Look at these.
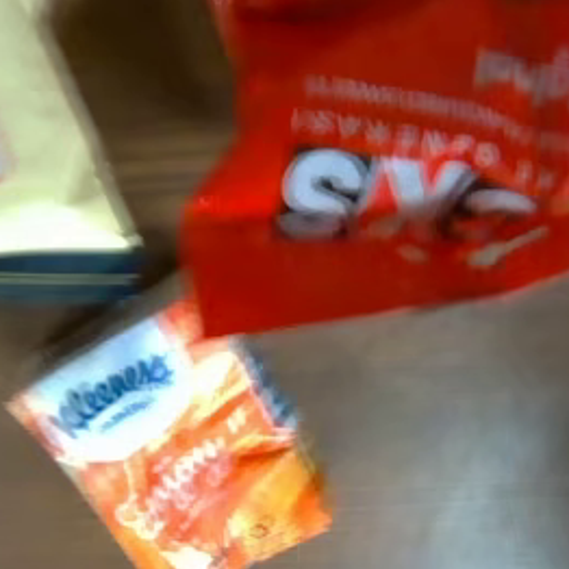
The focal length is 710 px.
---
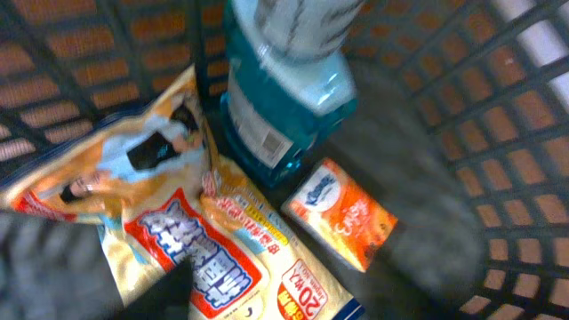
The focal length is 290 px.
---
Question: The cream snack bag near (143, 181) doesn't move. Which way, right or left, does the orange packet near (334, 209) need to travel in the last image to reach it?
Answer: Left.

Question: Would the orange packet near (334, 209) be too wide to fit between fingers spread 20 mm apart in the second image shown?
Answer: Yes.

